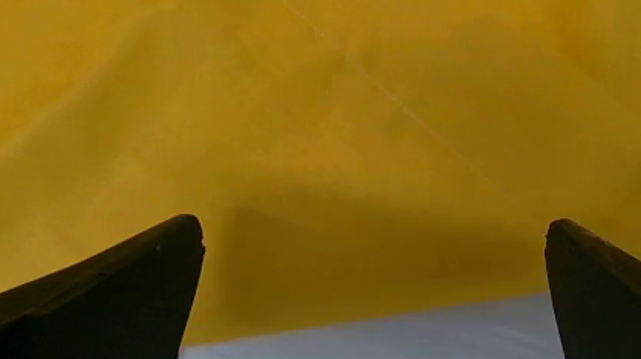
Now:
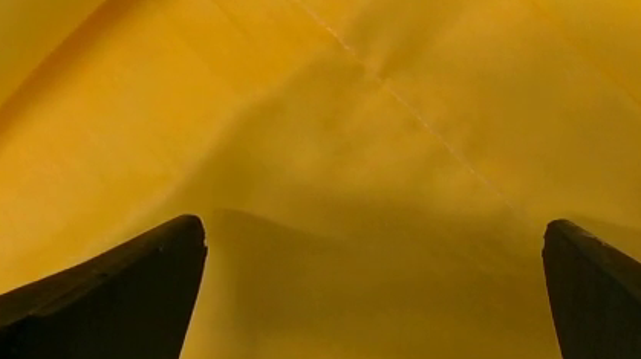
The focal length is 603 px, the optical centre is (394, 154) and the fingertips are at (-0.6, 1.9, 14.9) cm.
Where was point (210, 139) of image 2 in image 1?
[116, 48]
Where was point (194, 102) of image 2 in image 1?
[100, 14]
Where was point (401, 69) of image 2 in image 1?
out of view
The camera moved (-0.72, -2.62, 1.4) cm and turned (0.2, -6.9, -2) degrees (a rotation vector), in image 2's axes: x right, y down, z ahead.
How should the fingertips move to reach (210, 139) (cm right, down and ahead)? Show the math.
Same point in image 1: (116, 48)
Lens distortion: small
With the camera's turn undone = (116, 48) rotated by (-0.2, 6.9, 2) degrees = (204, 47)
Parallax in y = 47 - 139 = -92 px
Pixels from centre = 47 - 154 = -107 px
Depth = (focal length × move down - pixels from centre × move ahead) / parallax = (603 × (-2.62) - (-107) × 1.4) / (-92) = (-1579.86 - (-149.8)) / (-92) = -1430.06 / (-92) = 15.5 cm
Right of the camera = (x - centre x) × depth / focal length = (210 - 394) × 15.5 / 603 = -4.7 cm
Down from the camera = (y - centre y) × depth / focal length = (139 - 154) × 15.5 / 603 = -0.4 cm
Offset = (right, down, depth) - fingertips = (-4.7, -0.4, 15.5) - (-0.6, 1.9, 14.9) = (-4.1, -2.3, 0.6) cm
If I closed now, would that point be between the fingertips? no
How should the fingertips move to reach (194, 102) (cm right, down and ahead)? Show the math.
Same point in image 1: (100, 14)
Lens distortion: small
With the camera's turn undone = (100, 14) rotated by (-0.2, 6.9, 2) degrees = (190, 14)
Parallax in y = 14 - 102 = -88 px
Pixels from centre = 14 - 154 = -140 px
Depth = (focal length × move down - pixels from centre × move ahead) / parallax = (603 × (-2.62) - (-140) × 1.4) / (-88) = (-1579.86 - (-196)) / (-88) = -1383.86 / (-88) = 15.7 cm
Right of the camera = (x - centre x) × depth / focal length = (194 - 394) × 15.7 / 603 = -5.2 cm
Down from the camera = (y - centre y) × depth / focal length = (102 - 154) × 15.7 / 603 = -1.4 cm
Offset = (right, down, depth) - fingertips = (-5.2, -1.4, 15.7) - (-0.6, 1.9, 14.9) = (-4.6, -3.3, 0.8) cm
If I closed now, would that point be between the fingertips? no
